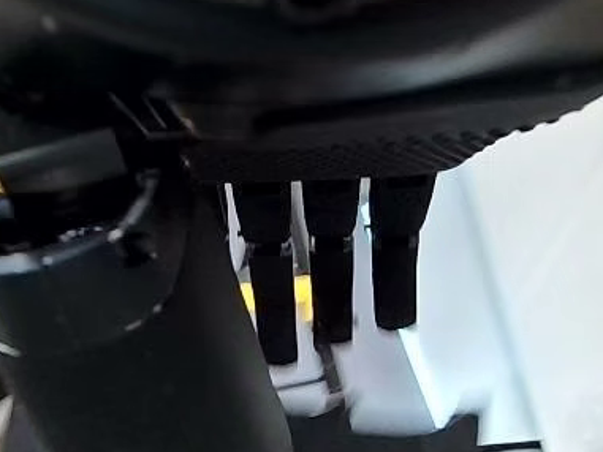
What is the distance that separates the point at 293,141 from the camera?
65mm

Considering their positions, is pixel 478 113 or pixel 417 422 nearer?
pixel 478 113

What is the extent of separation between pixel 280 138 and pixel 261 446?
0.050m

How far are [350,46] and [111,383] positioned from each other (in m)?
0.051

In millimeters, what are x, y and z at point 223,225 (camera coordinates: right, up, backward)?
(-12, 0, -75)

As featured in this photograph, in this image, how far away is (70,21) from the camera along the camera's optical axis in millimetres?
50

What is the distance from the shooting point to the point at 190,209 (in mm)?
67

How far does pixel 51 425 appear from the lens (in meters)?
0.062

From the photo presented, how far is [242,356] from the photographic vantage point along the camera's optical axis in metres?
0.073

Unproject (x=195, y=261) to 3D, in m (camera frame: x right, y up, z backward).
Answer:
(-0.015, -0.005, -0.067)

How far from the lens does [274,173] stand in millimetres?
76

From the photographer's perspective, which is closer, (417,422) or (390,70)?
(390,70)

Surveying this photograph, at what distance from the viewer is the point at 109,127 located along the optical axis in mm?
62

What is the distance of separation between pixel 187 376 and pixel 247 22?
4.5cm

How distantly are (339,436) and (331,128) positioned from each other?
0.360ft

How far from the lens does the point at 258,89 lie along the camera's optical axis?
58mm

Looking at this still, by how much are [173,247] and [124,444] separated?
0.097ft

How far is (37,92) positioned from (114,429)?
0.045 metres

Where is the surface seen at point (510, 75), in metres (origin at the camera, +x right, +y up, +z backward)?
(0.024, 0.017, -0.060)

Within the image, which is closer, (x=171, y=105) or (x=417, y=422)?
(x=171, y=105)

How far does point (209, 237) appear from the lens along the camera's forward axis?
70 millimetres
